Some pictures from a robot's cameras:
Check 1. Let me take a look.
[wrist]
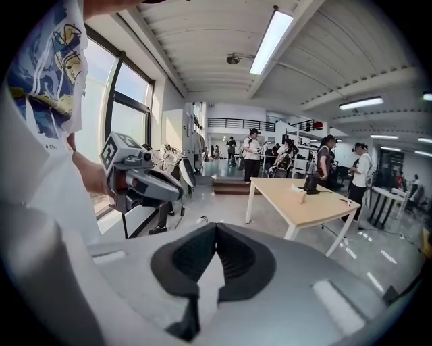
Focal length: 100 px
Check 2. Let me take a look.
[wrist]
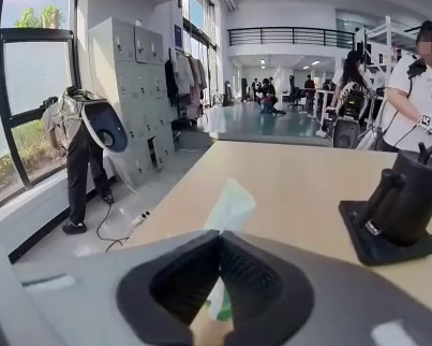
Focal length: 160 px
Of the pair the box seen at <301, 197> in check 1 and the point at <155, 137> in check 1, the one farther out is the point at <155, 137> in check 1.
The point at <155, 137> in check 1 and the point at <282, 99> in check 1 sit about 3.76 meters from each other.
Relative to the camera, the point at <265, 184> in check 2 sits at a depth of 0.48 meters.
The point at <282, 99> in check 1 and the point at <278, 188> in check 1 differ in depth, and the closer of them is the point at <278, 188> in check 1.
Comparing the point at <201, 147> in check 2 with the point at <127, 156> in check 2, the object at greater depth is the point at <201, 147> in check 2.
